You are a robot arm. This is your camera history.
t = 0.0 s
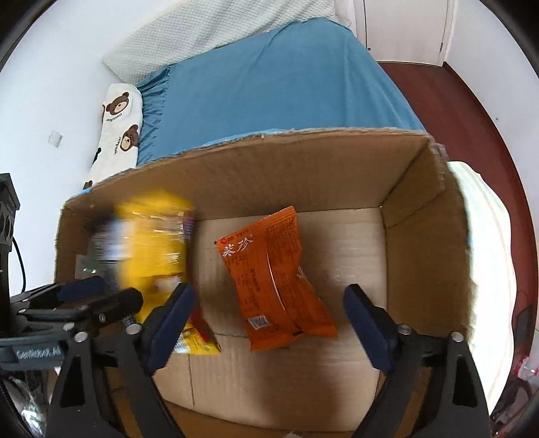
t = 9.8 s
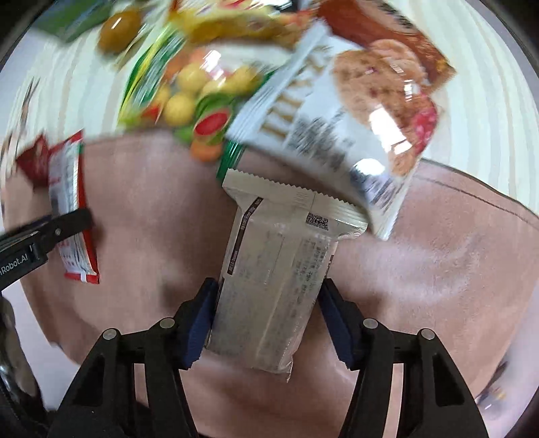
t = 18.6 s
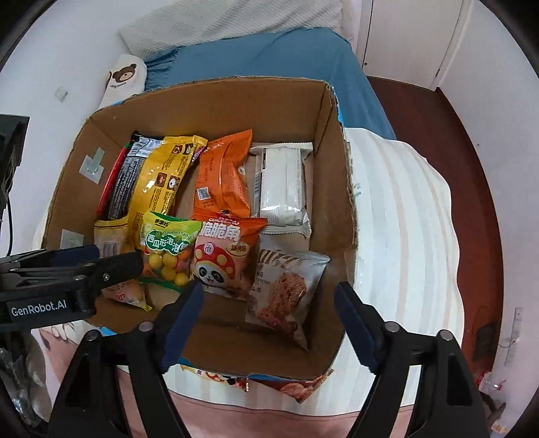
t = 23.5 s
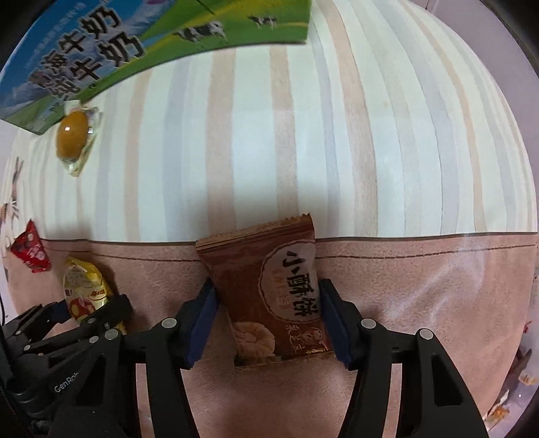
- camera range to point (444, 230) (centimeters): 10.2
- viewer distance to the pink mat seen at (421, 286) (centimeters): 10.5
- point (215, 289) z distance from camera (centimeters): 10.4
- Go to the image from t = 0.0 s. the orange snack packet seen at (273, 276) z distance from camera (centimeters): 15.3
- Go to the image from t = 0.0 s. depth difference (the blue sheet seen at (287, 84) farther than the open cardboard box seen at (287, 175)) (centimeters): 50.6
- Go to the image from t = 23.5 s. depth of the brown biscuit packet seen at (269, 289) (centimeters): 10.0
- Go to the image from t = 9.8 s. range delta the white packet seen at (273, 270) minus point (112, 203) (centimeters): -2.5
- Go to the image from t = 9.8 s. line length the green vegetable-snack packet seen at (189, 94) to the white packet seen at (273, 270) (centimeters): 9.8
